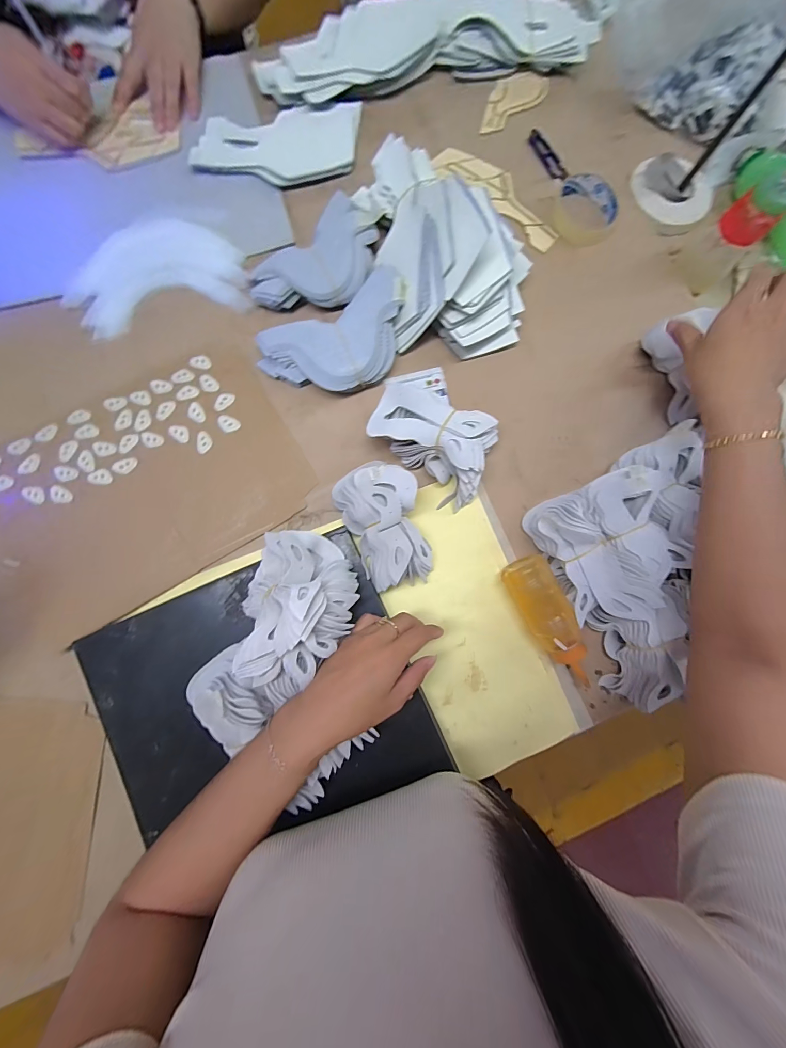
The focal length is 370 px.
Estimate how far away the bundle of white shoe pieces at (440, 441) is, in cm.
41.6
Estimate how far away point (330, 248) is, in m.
0.43
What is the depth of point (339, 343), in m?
0.41
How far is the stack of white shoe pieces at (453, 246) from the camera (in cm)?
43.4
